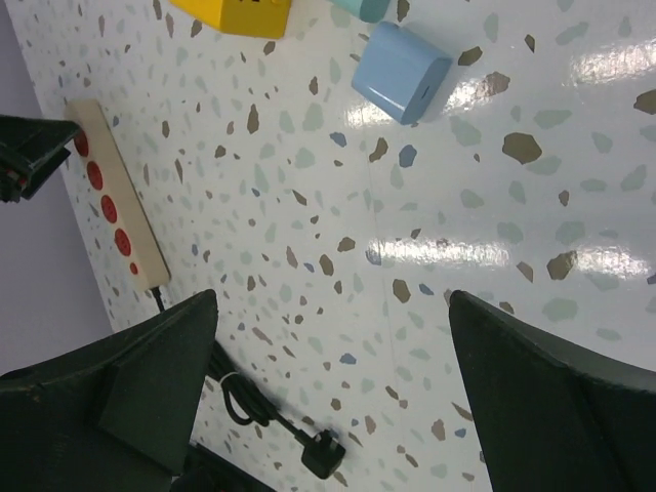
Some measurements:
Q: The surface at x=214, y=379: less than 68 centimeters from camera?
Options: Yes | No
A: Yes
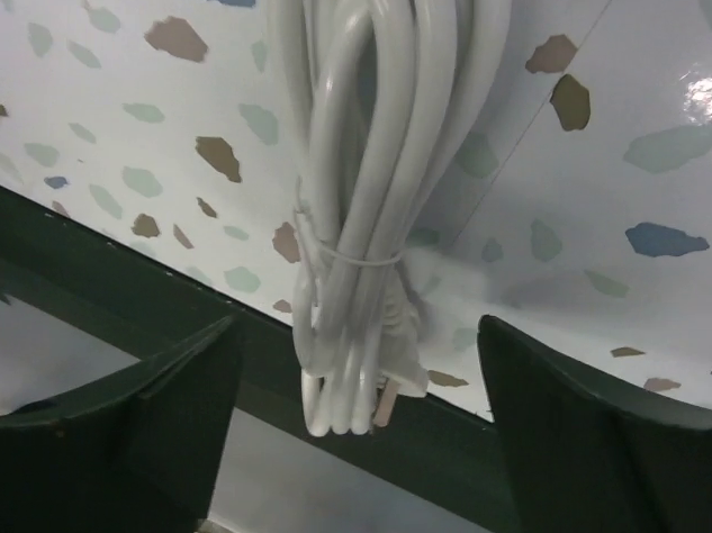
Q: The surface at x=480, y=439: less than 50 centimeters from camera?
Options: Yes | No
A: Yes
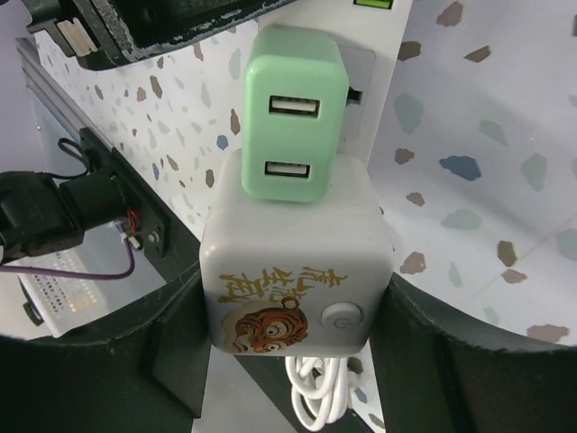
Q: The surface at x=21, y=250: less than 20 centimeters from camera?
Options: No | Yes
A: No
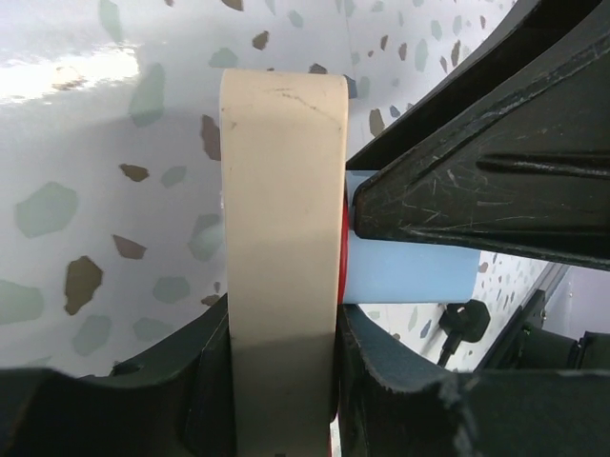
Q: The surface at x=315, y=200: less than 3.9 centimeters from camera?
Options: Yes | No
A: No
